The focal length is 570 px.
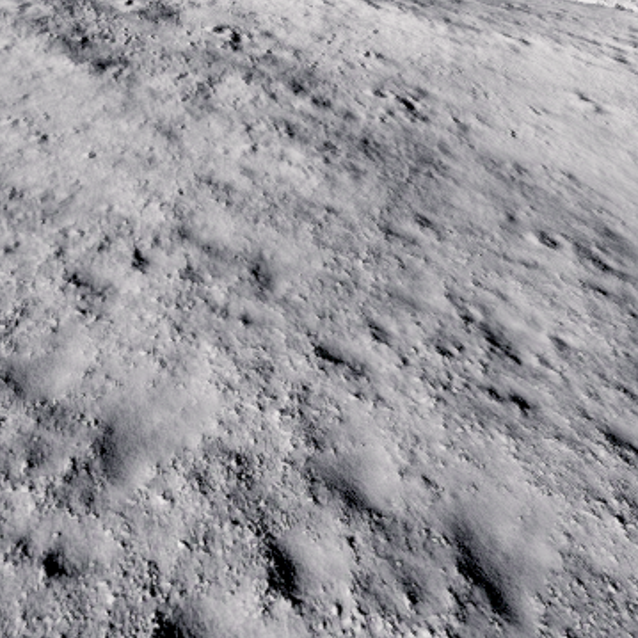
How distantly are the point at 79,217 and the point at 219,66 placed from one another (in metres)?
9.99

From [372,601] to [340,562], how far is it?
18.5 inches

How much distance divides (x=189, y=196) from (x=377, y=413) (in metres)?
6.49

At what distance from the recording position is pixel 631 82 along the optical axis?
23562mm

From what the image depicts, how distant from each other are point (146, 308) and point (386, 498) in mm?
4527

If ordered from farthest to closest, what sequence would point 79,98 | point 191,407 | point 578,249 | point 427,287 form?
point 79,98 > point 578,249 > point 427,287 > point 191,407

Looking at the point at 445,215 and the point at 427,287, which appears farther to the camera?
the point at 445,215

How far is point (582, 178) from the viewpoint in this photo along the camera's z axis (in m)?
15.1

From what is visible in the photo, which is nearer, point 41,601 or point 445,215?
point 41,601

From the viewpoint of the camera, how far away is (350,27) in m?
24.9

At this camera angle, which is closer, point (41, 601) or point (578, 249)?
point (41, 601)

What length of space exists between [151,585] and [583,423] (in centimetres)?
568

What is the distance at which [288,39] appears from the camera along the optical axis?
2177 centimetres

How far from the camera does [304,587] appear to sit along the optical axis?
5420 millimetres

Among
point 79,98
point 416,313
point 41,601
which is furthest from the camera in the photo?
point 79,98

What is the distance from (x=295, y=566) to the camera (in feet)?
18.3

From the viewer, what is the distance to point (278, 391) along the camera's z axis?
294 inches

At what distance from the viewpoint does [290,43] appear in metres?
21.4

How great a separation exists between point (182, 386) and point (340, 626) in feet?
11.4

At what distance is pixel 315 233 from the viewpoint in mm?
10983

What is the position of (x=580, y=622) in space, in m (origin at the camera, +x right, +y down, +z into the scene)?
(2.48, 2.85, 5.39)

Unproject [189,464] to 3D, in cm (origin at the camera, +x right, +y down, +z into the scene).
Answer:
(-141, 159, 644)

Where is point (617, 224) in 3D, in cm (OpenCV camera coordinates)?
(720, -228, 1320)
